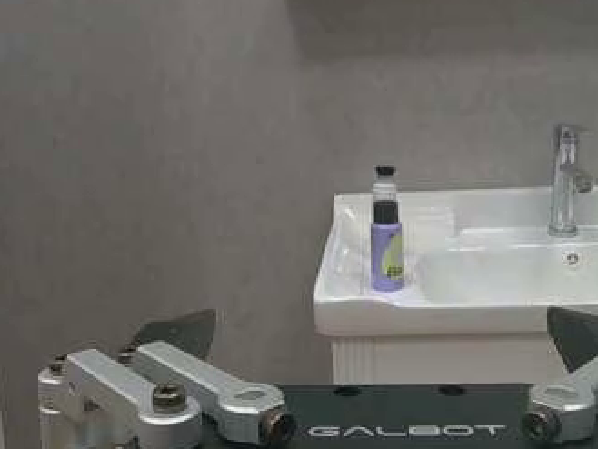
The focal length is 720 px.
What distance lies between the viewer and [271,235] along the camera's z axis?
1331mm

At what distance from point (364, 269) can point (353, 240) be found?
0.128 metres

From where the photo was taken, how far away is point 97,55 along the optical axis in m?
1.275

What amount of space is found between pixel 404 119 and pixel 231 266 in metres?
0.419

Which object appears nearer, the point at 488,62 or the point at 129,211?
the point at 488,62

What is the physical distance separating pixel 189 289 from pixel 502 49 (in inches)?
28.33

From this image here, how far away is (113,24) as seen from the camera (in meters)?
1.258

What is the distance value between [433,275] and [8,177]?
0.794 m

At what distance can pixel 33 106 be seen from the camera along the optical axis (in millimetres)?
1306

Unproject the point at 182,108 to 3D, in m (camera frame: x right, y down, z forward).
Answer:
(-0.208, -0.210, 1.286)

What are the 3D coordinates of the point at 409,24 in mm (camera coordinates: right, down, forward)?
(192, -348, 1209)

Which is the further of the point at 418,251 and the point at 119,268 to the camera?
the point at 119,268

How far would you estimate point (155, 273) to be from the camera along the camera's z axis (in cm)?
136.9

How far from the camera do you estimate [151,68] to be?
1272 mm

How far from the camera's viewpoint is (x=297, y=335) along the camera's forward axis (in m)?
1.376

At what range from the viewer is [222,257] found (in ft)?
4.428

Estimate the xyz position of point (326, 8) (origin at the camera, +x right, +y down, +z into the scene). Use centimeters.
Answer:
(4.7, -37.7, 121.7)

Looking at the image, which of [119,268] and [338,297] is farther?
[119,268]

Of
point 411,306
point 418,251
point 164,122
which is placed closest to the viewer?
point 411,306

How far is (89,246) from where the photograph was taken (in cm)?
136.5

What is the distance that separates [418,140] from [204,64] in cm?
40.5

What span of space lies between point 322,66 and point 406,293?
18.43 inches

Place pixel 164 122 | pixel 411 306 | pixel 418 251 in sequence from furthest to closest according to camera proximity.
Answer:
pixel 164 122 → pixel 418 251 → pixel 411 306
